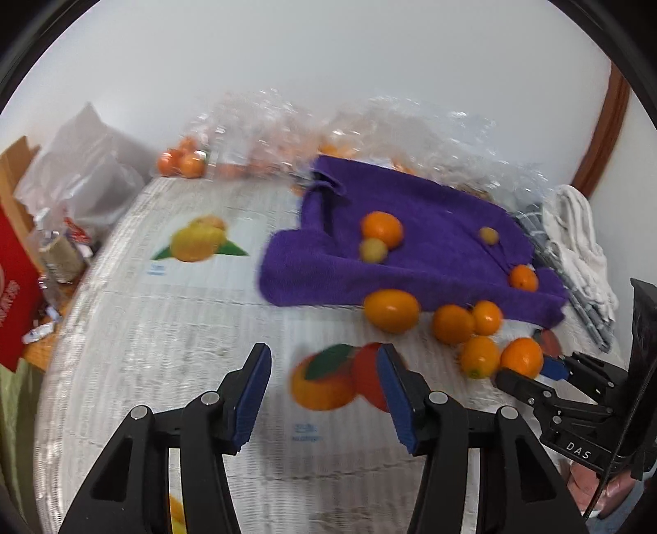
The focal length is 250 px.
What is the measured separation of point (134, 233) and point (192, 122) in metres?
0.177

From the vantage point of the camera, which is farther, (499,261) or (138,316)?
(499,261)

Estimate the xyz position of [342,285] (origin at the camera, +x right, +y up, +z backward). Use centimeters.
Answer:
(1.2, 0.0, -17.9)

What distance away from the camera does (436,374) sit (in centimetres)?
16.8

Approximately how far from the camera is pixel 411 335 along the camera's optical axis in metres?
0.187

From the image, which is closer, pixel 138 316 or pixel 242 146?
pixel 138 316

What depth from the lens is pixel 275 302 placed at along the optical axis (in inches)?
7.05

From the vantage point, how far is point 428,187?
32.6cm

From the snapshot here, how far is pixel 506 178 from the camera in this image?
0.320 m

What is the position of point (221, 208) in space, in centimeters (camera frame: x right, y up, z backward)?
(-11.1, 8.1, -24.7)

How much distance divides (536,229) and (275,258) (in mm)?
468

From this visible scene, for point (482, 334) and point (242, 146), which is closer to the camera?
point (482, 334)

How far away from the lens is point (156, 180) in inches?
10.68

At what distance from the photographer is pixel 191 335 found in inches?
5.99

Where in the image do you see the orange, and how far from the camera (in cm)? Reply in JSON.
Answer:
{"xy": [522, 356], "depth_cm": 14.7}

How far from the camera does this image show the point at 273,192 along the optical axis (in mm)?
282

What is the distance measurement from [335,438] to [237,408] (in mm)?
83

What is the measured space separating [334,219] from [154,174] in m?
0.269
